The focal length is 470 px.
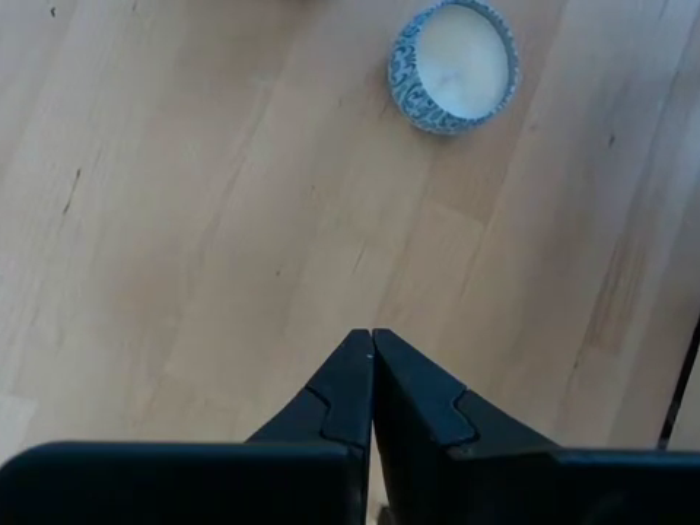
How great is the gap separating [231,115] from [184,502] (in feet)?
0.72

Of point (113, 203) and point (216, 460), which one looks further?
point (113, 203)

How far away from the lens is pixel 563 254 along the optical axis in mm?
299

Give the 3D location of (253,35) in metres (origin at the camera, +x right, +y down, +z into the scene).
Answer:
(-0.048, -0.112, 0.231)

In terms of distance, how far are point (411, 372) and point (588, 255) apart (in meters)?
0.27

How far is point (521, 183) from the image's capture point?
28.6 cm

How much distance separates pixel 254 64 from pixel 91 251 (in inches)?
4.69

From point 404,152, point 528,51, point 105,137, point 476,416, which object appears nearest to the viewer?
point 476,416

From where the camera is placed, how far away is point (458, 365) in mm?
278

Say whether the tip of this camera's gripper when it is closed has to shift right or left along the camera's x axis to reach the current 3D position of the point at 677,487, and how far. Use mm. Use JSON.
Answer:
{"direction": "right", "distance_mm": 20}

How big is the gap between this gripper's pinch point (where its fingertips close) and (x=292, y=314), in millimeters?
138

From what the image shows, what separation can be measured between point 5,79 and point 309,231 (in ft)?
0.50

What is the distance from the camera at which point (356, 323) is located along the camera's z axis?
0.26 m

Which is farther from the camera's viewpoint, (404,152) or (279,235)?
(404,152)

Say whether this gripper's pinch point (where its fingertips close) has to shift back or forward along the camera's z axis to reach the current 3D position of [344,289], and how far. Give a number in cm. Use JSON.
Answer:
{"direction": "forward", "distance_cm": 14.3}

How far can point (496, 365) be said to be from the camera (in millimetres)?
286

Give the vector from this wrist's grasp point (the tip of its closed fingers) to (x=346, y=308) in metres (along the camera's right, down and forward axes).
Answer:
(-0.006, 0.004, 0.143)

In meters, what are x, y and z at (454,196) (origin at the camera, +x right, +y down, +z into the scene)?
(0.059, -0.038, 0.272)

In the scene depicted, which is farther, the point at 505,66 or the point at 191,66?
the point at 505,66

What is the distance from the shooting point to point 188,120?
22.3cm

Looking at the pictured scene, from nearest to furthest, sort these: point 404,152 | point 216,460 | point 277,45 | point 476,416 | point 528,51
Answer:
point 216,460
point 476,416
point 277,45
point 404,152
point 528,51

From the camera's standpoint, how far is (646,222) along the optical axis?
1.051ft

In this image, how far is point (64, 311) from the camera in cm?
20.8

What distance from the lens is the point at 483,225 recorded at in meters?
0.28

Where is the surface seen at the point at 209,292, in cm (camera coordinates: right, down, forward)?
(-6.9, 1.5, 22.9)

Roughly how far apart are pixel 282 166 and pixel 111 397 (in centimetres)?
13.9

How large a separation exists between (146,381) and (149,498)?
0.21 m
